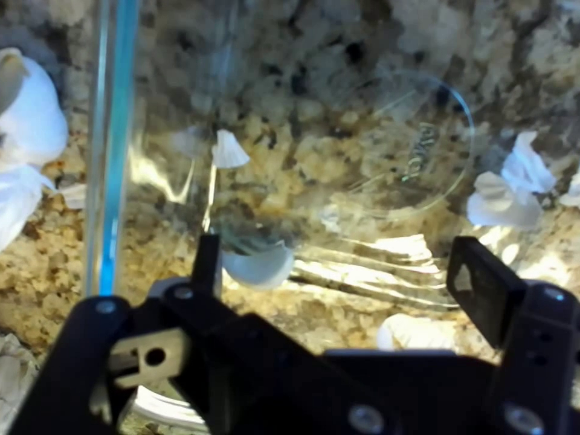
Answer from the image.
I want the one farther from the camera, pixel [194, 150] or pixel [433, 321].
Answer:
pixel [433, 321]
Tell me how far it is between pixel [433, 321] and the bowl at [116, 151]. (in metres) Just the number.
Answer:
0.144
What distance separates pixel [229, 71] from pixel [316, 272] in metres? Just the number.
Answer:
0.084
